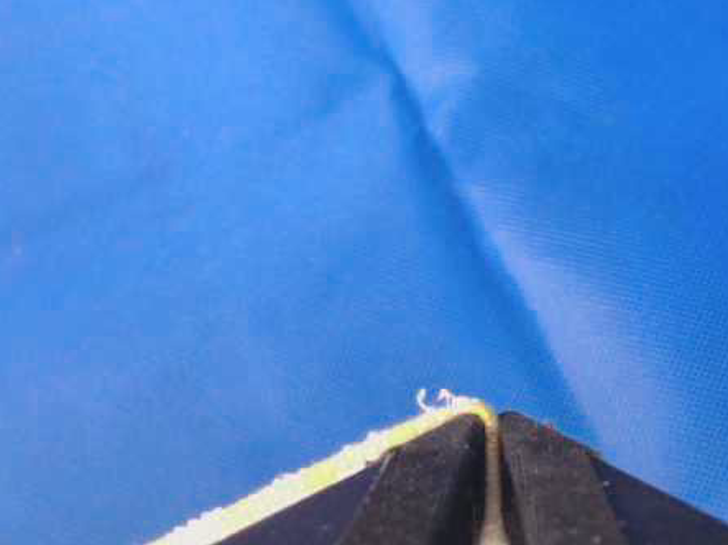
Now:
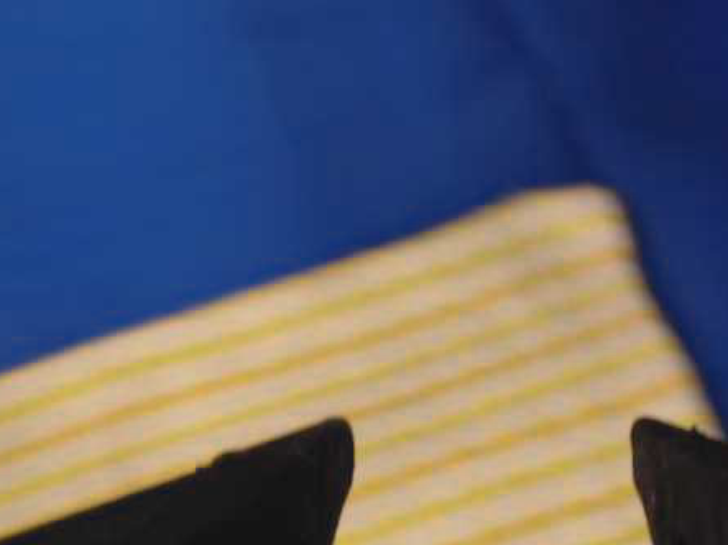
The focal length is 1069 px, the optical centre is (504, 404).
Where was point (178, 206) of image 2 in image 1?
out of view
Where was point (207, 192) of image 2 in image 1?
out of view
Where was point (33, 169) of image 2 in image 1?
out of view
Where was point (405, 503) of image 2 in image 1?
out of view
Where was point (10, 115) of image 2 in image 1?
out of view
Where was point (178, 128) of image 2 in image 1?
out of view
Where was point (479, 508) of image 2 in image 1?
out of view
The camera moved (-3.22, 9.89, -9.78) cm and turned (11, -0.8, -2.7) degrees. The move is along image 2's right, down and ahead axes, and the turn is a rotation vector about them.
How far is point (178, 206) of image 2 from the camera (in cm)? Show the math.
Same point in image 1: out of view, so can't triangulate
Depth ~ 37.6 cm
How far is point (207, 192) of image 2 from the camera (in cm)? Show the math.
Same point in image 1: out of view, so can't triangulate
Depth ~ 37.9 cm
